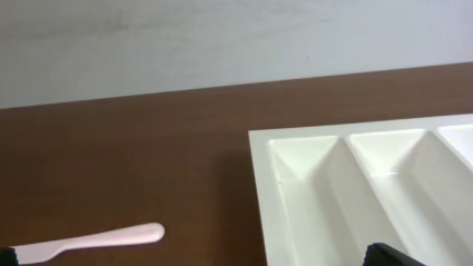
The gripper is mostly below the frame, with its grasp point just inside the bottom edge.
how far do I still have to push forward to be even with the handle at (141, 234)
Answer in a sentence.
For the fingertips to be even with the handle at (141, 234), the arm must advance 18.8 cm.
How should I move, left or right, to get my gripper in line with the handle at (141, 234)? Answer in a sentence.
Relative to my fingers, the handle at (141, 234) is on my left.
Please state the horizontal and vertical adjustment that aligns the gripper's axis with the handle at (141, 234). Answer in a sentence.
To line the gripper up with the handle at (141, 234) in its own frame, it should move 4.8 cm left and 15.4 cm down.
